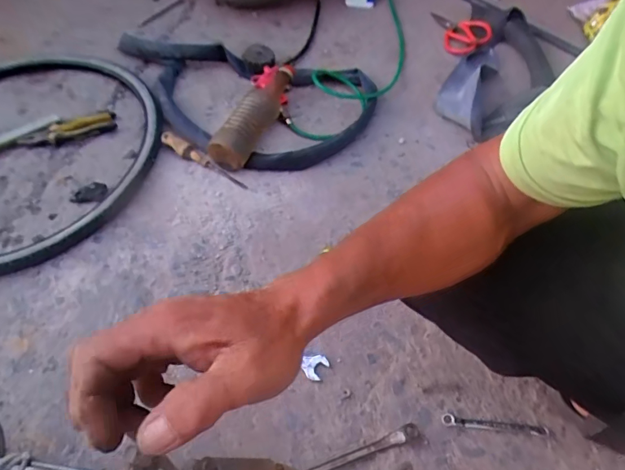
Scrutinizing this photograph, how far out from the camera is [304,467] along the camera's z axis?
0.58 m

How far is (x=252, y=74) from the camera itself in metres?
1.03

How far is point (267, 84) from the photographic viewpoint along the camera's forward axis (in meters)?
0.96

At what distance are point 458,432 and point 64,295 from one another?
658 mm

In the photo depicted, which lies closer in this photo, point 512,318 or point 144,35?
point 512,318

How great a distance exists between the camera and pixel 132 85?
1.02m

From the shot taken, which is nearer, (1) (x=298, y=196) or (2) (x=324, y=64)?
(1) (x=298, y=196)

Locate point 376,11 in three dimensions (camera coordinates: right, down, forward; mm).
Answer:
(178, -621, 1211)

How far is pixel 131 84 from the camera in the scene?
3.342 feet

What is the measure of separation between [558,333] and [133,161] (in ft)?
2.64

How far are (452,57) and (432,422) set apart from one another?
84.0cm

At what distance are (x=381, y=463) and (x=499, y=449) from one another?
0.524 feet

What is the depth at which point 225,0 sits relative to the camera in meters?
1.20

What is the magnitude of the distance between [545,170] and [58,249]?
768mm

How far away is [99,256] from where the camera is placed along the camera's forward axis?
0.77 m

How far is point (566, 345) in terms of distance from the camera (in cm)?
41.4

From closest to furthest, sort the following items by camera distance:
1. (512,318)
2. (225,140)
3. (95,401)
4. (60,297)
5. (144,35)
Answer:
(95,401) → (512,318) → (60,297) → (225,140) → (144,35)

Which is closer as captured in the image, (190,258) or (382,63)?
(190,258)

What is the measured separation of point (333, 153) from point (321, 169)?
4.4 centimetres

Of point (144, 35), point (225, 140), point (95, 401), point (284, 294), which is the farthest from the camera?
point (144, 35)

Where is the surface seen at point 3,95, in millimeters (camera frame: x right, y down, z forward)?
(-714, -322, 1007)

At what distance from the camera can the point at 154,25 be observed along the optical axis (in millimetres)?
1161

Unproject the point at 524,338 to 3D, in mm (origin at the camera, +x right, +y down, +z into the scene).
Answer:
(208, 101, 427)
